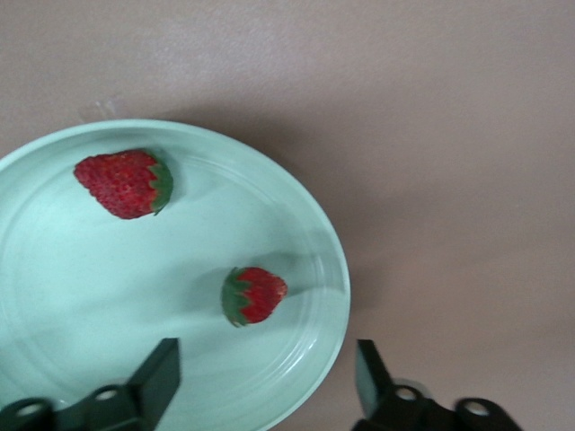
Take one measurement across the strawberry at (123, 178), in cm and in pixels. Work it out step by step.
Actual size ≈ 3.0 cm
Edges: (119, 153), (130, 219)
Size in the image = √((130 − 119)² + (219 − 153)²) = 67 px
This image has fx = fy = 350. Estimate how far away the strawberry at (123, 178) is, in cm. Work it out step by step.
Depth = focal length × actual size ÷ size in the image = 350 × 3.0 ÷ 67 = 15.7 cm
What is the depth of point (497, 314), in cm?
24.6
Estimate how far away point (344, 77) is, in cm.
17.9
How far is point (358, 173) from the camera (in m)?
0.197
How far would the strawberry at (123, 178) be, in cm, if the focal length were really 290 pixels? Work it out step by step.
Depth = focal length × actual size ÷ size in the image = 290 × 3.0 ÷ 67 = 13.0 cm
